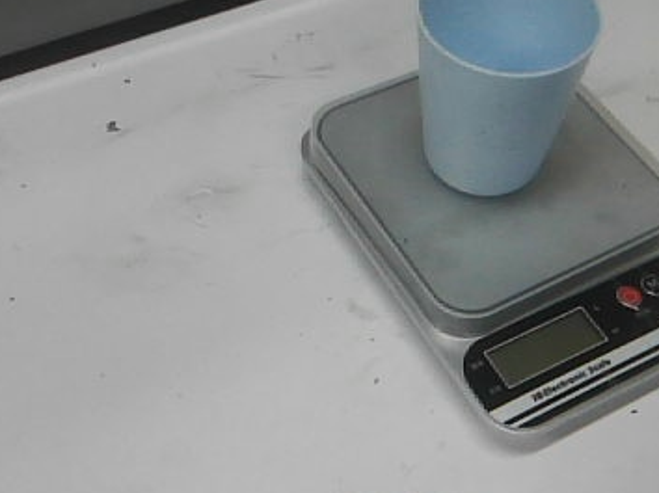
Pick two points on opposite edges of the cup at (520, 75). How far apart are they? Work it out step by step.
Real size ≈ 6.6 cm
Edge pixels: (419, 75), (579, 75)
Size in pixels = 579 − 419 = 160 px
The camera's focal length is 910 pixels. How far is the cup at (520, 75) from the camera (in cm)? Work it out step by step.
Depth = focal length × real size / size in pixels = 910 × 6.6 / 160 = 37.5 cm
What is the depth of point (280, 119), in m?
0.50
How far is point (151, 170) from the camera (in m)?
0.48
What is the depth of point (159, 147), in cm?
48.5
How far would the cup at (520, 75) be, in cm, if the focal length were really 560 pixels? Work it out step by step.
Depth = focal length × real size / size in pixels = 560 × 6.6 / 160 = 23.1 cm
